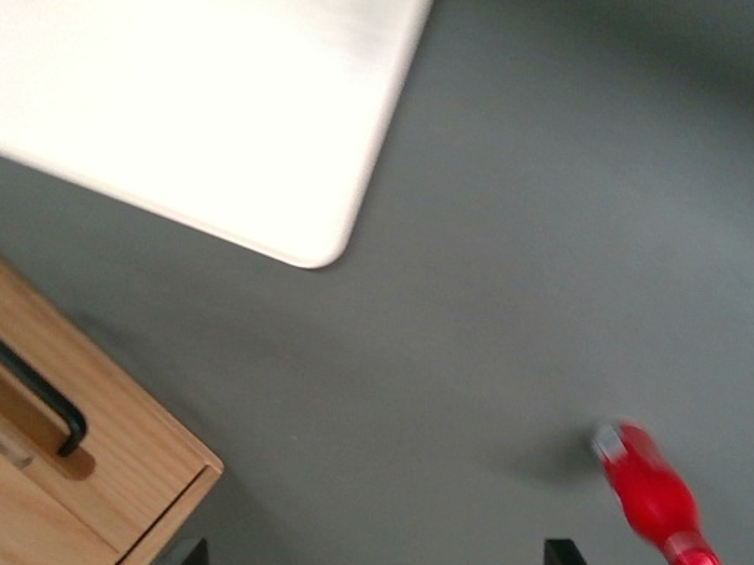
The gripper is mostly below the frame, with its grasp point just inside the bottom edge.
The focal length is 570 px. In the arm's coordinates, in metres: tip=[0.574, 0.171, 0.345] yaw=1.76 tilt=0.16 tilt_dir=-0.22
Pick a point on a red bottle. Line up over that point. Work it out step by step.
Red bottle: at (652, 503)
Going straight down, the gripper lands at: (421, 303)
Gap right in the picture ≈ 0.169 m
Gap up in the picture ≈ -0.123 m
Picture right, in the arm's axes = (cos(yaw), sin(yaw)) = (cos(1.76), sin(1.76)) = (-0.188, 0.982)
Picture up, in the arm's axes = (-sin(yaw), cos(yaw)) = (-0.982, -0.188)
Move = gap right × picture right + gap up × picture up = 0.169 × (-0.188, 0.982) + (-0.123) × (-0.982, -0.188) = (0.089, 0.189) m
Goal = tip + move = (0.574, 0.171) + (0.089, 0.189) = (0.663, 0.360) m
Length of the move = √(0.089² + 0.189²) = 0.209 m
Already lined up (within 0.02 m)? 0.209 ≥ 0.02, so no
